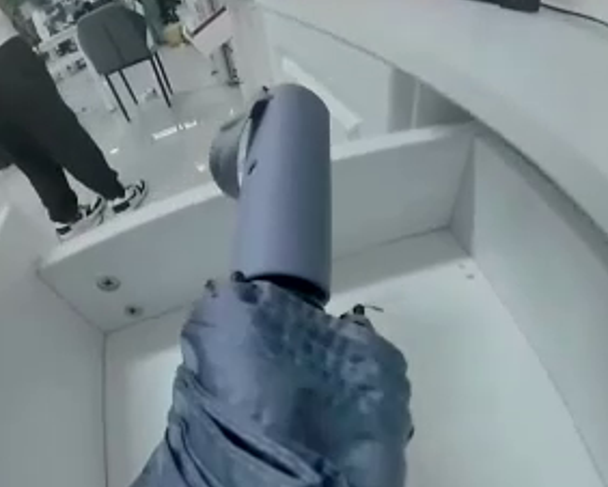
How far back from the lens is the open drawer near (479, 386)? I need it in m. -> Looks like 0.167 meters.
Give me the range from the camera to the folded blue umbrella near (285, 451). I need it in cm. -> 6.1 centimeters, roughly.
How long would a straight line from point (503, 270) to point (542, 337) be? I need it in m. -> Straight line: 0.048 meters.
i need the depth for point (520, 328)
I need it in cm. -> 18.9 centimeters or so.
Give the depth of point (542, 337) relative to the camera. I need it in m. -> That's 0.171 meters.
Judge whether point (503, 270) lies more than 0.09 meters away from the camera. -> yes
